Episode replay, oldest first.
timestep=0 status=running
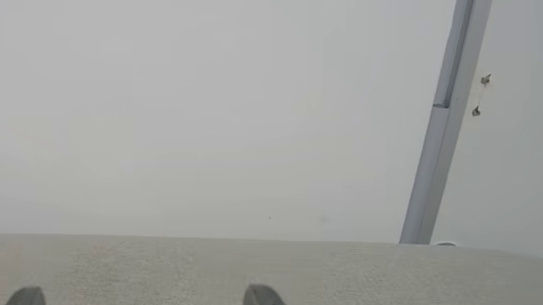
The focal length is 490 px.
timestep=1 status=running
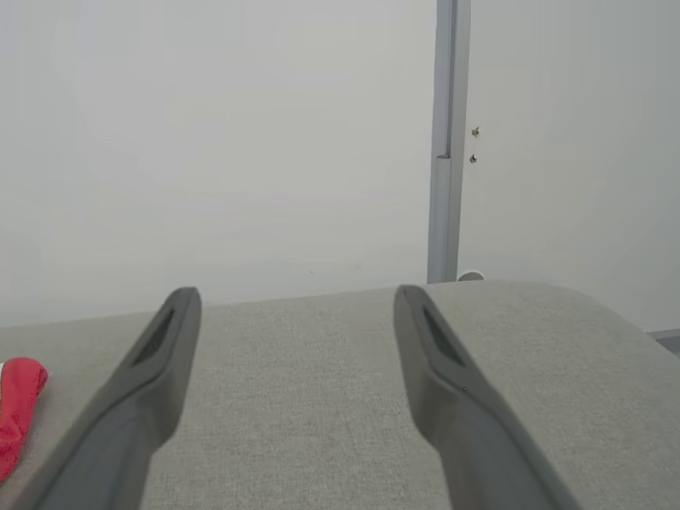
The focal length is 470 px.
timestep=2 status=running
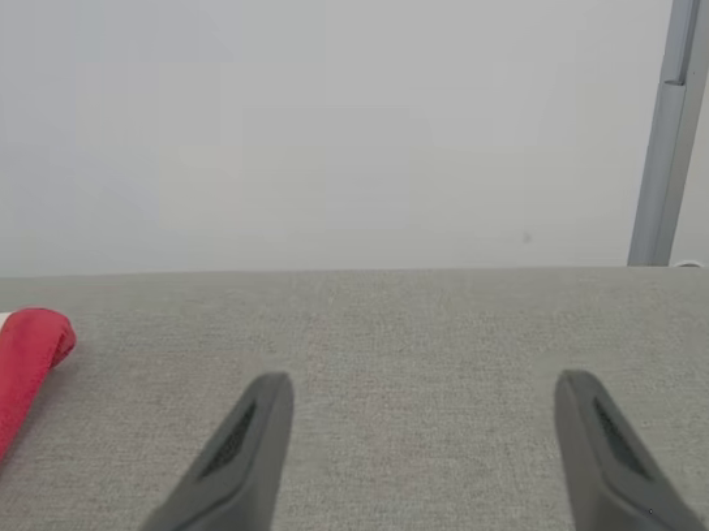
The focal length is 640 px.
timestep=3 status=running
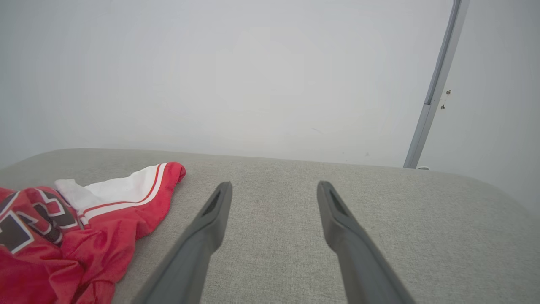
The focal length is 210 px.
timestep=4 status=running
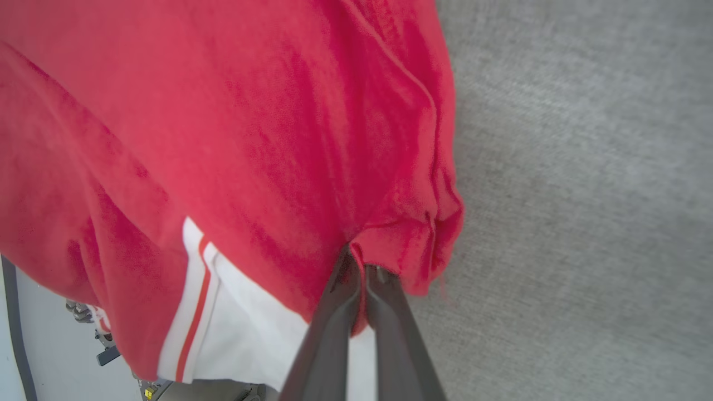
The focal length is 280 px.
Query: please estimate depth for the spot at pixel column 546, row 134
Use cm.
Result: ~8.2 centimetres
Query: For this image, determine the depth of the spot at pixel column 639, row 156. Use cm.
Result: ~7.7 centimetres
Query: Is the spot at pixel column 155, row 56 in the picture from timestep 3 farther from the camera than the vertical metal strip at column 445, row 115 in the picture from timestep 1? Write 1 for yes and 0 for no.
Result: 0
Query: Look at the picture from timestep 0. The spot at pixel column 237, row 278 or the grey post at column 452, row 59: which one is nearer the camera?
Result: the spot at pixel column 237, row 278
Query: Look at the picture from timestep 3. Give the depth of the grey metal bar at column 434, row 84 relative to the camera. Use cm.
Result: ~51.3 centimetres
